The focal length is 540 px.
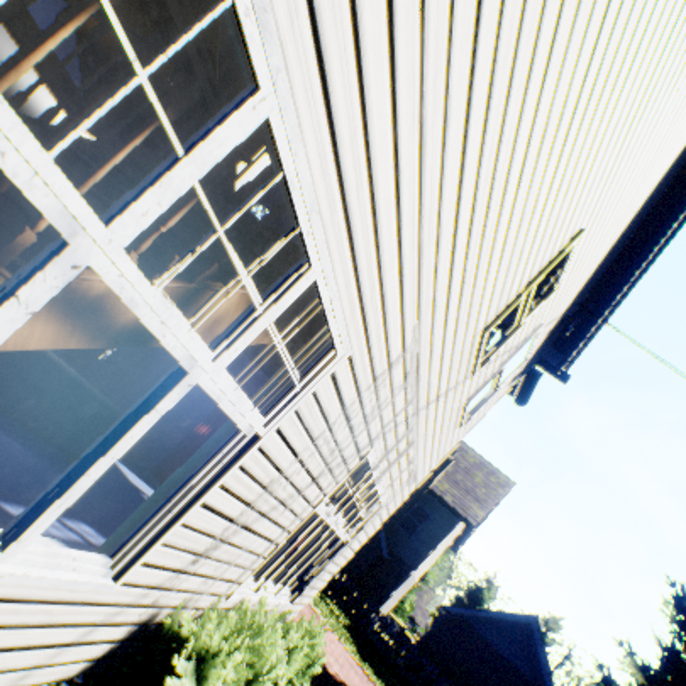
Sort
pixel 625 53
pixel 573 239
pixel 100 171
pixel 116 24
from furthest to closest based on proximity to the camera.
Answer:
pixel 573 239 → pixel 625 53 → pixel 100 171 → pixel 116 24

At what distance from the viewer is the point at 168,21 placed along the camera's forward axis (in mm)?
1682

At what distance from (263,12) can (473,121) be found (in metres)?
1.60

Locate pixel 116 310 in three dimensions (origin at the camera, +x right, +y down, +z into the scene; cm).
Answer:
(-88, -12, 206)

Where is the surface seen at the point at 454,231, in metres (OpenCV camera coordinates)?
(0.69, -0.68, 3.63)

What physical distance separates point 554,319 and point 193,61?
306 inches

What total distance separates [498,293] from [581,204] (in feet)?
3.85

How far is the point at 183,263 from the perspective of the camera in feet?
6.42

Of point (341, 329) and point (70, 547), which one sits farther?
point (70, 547)

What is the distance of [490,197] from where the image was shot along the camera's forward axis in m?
3.74

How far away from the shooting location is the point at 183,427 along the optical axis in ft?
36.2

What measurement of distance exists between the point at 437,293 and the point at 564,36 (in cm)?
161

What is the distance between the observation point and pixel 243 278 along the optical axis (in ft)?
7.42

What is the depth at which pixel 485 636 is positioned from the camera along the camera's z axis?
23107mm

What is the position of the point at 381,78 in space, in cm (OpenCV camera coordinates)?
(13, -97, 221)

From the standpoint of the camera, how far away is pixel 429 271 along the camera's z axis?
3.72 meters

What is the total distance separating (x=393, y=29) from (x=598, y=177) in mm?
3951

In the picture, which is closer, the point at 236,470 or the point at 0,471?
the point at 236,470

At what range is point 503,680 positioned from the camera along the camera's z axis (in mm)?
22233

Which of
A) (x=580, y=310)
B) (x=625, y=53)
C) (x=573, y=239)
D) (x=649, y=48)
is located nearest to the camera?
(x=625, y=53)

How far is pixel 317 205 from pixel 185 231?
64.9 inches

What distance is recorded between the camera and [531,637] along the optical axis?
22.9 metres
